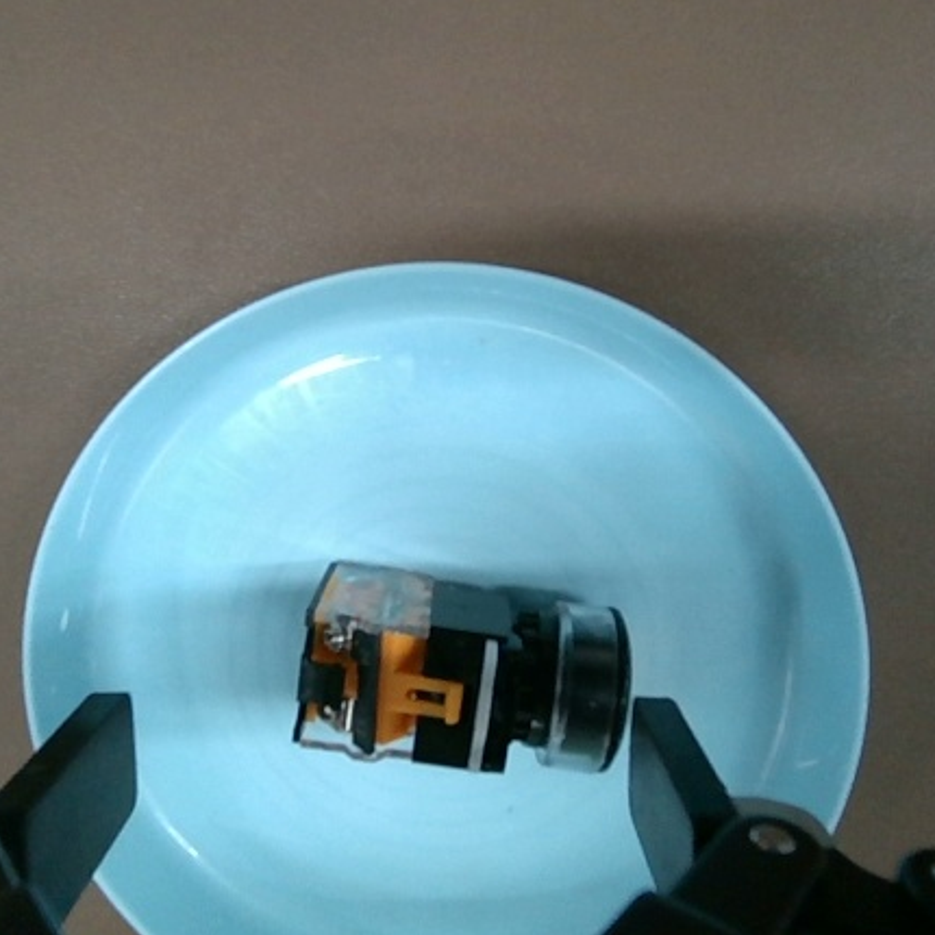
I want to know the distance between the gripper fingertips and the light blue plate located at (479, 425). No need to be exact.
3 in
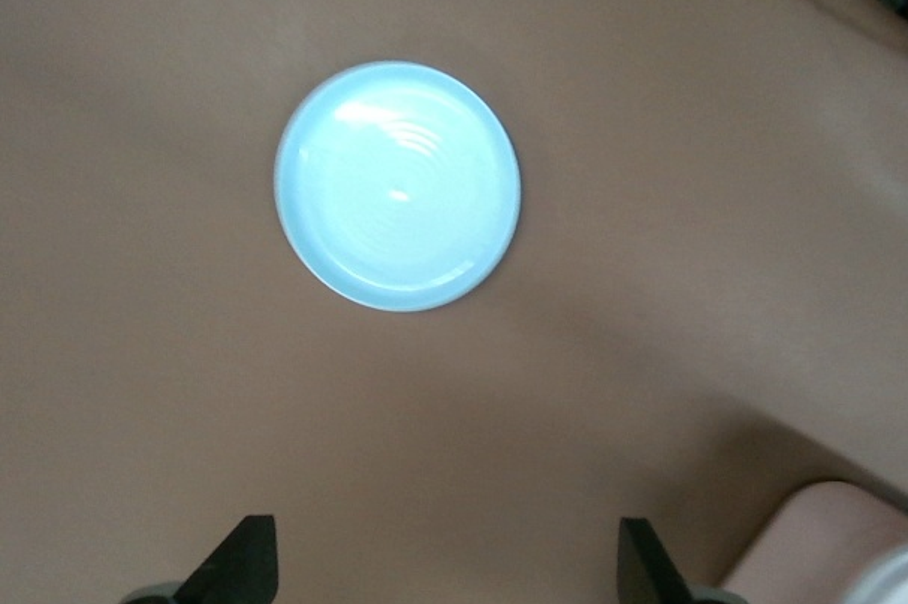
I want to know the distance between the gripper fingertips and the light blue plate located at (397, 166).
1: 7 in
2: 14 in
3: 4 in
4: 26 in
2
